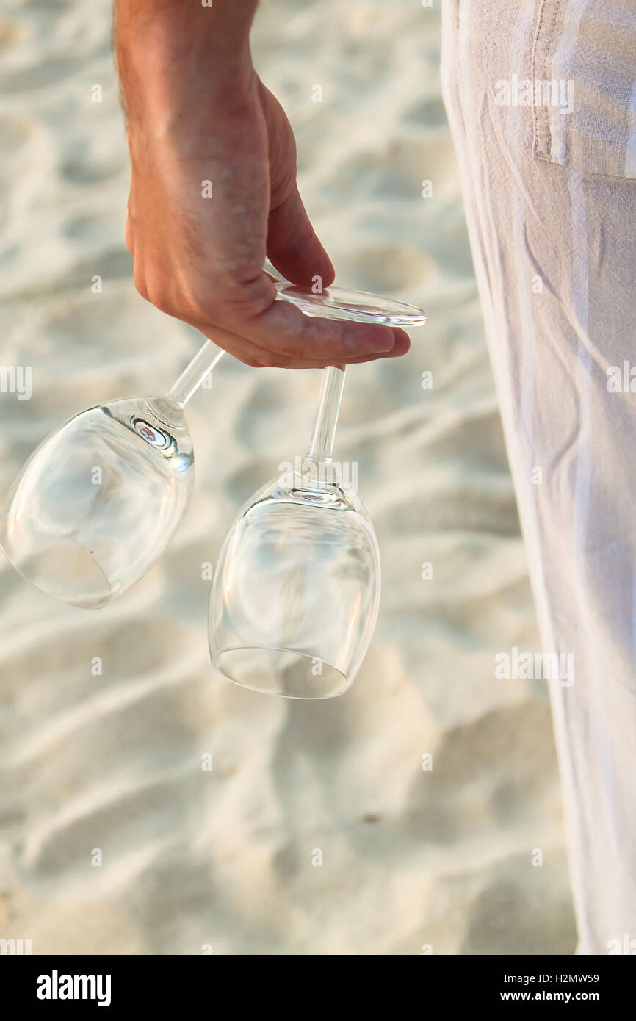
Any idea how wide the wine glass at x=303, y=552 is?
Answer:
The wine glass at x=303, y=552 measures 71 millimetres across.
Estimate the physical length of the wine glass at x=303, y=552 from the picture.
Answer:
The estimate for the length of the wine glass at x=303, y=552 is 190 millimetres.
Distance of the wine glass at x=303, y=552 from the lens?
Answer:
The depth of the wine glass at x=303, y=552 is 739 millimetres.
